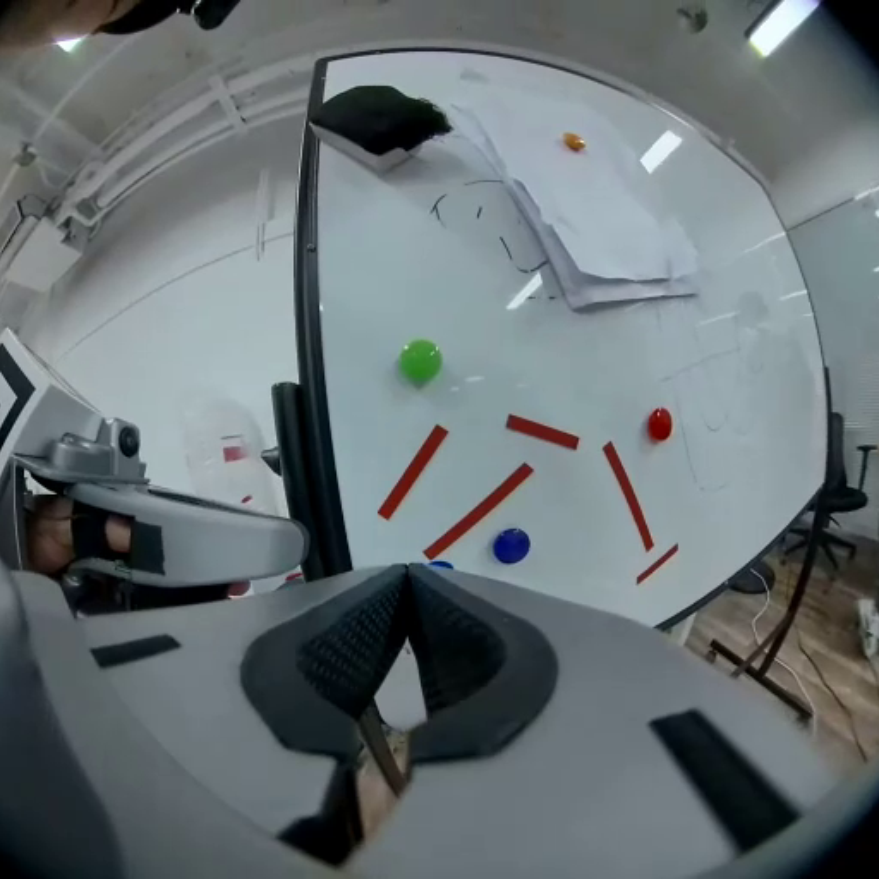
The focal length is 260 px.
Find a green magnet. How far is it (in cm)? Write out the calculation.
Position in the image: (423, 357)
Edge pixels: (405, 375), (435, 345)
Apparent size = sqrt((435 - 405)^2 + (375 - 345)^2) = 42 px
Actual size: about 3.0 cm
Depth = focal length * actual size / apparent size = 260 * 3.0 / 42 = 18.6 cm
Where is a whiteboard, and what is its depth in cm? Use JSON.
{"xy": [426, 248], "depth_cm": 18.0}
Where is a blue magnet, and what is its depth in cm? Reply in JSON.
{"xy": [514, 545], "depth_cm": 18.3}
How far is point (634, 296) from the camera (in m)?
0.17
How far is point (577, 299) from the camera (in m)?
0.18
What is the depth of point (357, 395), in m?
0.19
